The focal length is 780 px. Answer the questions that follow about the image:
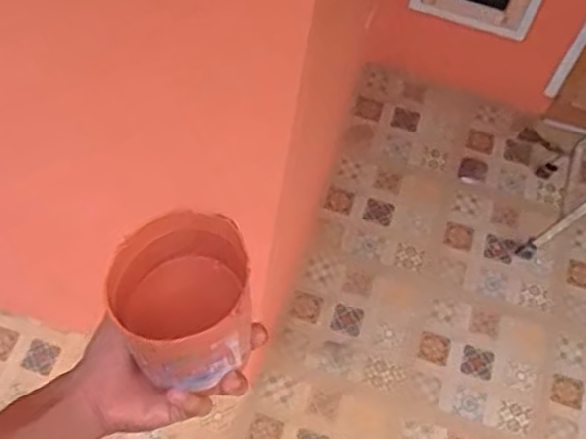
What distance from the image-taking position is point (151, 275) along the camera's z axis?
52.9 centimetres

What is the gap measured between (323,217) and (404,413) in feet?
2.573

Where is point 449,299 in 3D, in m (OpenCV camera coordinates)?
(0.581, 0.295, 2.898)

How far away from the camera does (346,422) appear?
2.639m

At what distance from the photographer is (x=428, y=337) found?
281.4 centimetres

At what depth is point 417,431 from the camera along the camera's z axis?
103.39 inches

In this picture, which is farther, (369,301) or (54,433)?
(369,301)

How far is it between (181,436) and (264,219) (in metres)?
1.022

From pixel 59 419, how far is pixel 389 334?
234.9 cm

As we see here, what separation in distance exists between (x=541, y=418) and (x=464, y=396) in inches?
10.57

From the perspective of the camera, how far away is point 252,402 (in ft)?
8.620

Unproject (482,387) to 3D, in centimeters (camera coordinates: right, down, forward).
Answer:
(66.5, 59.0, 275.2)

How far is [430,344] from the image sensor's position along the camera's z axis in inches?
110.55

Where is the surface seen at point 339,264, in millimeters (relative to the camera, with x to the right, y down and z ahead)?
(172, 168, 2907)

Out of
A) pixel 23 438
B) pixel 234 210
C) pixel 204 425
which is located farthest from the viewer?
pixel 204 425

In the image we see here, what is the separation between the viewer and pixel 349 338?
2.780 m

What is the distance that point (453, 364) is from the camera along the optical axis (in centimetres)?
277.6

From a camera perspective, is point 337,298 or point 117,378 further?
point 337,298

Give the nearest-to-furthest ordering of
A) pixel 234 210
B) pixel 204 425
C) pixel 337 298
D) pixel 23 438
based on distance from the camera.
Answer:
pixel 23 438 → pixel 234 210 → pixel 204 425 → pixel 337 298

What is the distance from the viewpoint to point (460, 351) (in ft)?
9.211

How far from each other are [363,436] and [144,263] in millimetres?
2259

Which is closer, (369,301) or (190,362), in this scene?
(190,362)

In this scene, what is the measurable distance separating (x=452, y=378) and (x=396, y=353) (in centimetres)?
21.1
